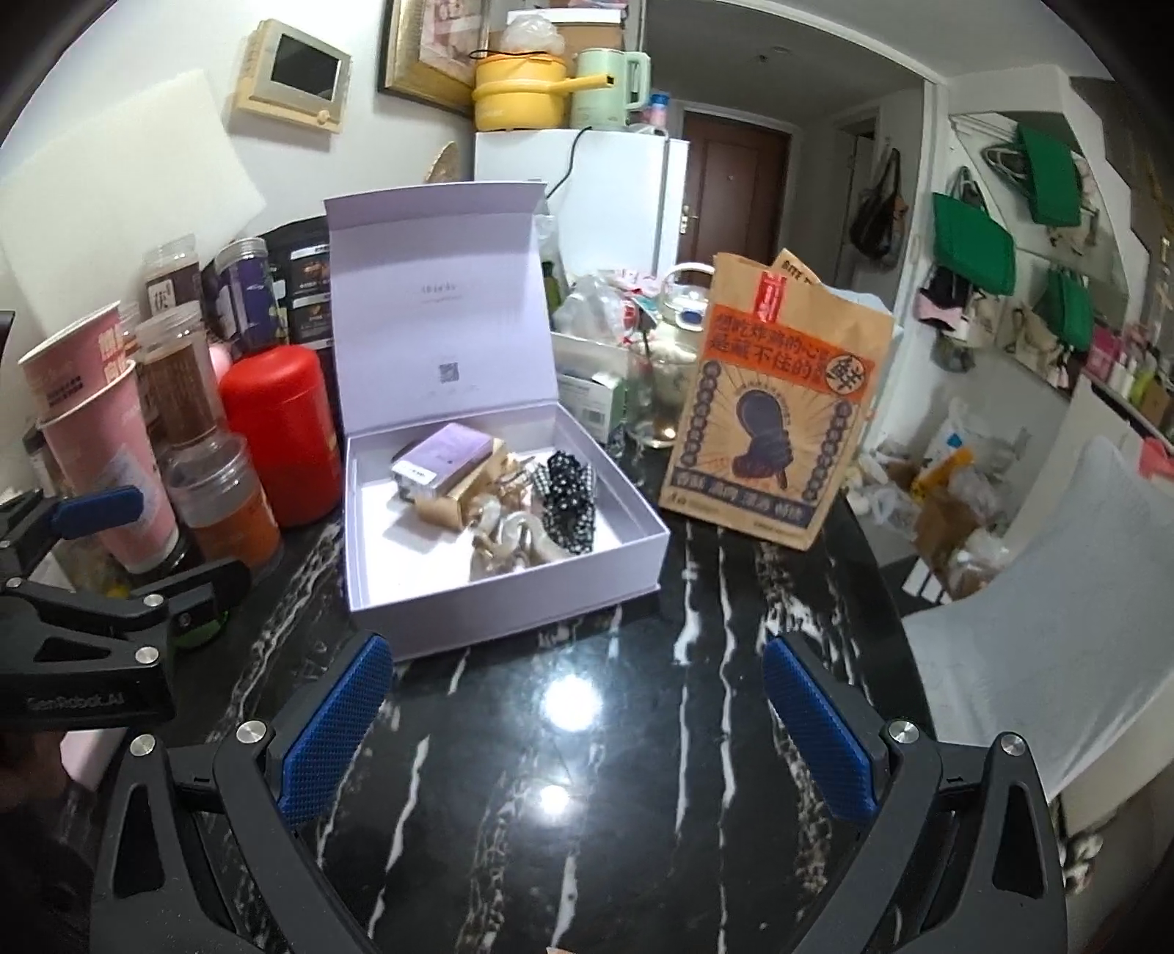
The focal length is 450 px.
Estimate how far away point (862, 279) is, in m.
1.85
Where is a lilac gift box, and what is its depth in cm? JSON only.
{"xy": [442, 329], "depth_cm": 41.4}
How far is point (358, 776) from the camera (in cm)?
21.0
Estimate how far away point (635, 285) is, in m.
0.90
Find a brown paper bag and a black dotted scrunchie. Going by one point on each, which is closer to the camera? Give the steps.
Brown paper bag: pixel (784, 382), depth ≈ 32.3 cm
Black dotted scrunchie: pixel (564, 481), depth ≈ 36.9 cm
Compare the depths: 32.3 < 36.9
Answer: brown paper bag
